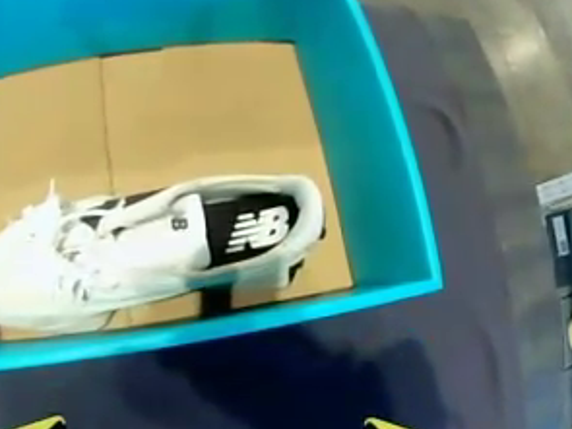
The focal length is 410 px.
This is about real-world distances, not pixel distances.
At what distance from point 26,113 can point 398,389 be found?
475mm

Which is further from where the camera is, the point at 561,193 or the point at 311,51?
the point at 561,193

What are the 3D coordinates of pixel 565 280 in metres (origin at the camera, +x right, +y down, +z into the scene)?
(0.800, 0.145, 0.951)

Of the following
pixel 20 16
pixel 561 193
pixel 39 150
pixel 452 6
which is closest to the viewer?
pixel 20 16

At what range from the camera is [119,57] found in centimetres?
38.3

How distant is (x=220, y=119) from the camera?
39.6cm

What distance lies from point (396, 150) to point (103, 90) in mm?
284

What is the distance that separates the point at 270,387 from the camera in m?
0.35

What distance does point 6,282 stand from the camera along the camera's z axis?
0.816 feet

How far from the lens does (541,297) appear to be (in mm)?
475

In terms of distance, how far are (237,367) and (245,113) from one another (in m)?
0.25

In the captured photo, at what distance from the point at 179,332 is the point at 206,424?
16.9 centimetres

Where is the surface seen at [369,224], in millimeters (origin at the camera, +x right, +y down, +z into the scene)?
(72, 7, 346)

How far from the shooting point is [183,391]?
33.0cm

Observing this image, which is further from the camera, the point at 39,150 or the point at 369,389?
the point at 369,389

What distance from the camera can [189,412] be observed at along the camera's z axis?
1.075 ft

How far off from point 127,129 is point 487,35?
76.42 inches

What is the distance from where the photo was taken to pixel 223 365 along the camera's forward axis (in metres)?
0.34

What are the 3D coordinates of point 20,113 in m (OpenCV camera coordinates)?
(-0.261, -0.114, 0.343)

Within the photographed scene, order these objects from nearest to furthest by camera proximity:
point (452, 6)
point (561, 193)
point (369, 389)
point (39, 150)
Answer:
point (39, 150) → point (369, 389) → point (561, 193) → point (452, 6)

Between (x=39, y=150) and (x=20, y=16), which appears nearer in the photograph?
(x=20, y=16)

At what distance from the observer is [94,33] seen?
33.9 centimetres
